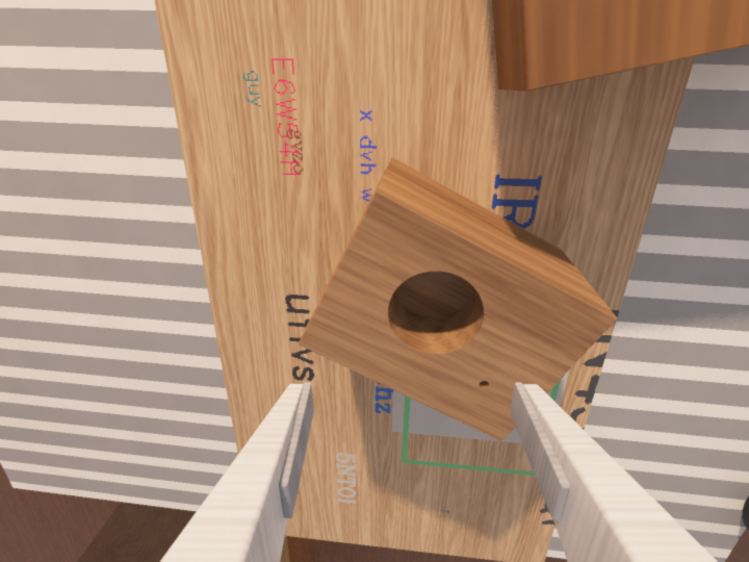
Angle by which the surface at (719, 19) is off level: 0 degrees
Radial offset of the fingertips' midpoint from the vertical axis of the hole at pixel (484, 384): 38 mm
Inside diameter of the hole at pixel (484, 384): 4 mm
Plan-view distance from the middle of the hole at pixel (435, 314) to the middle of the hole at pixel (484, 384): 40 mm
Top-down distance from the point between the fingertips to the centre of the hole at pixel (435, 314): 12 mm
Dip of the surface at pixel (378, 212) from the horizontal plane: 0 degrees
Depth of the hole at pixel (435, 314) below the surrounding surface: 30 mm
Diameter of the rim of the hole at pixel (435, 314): 37 mm
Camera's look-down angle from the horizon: 64 degrees
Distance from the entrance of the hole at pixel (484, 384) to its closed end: 5 mm
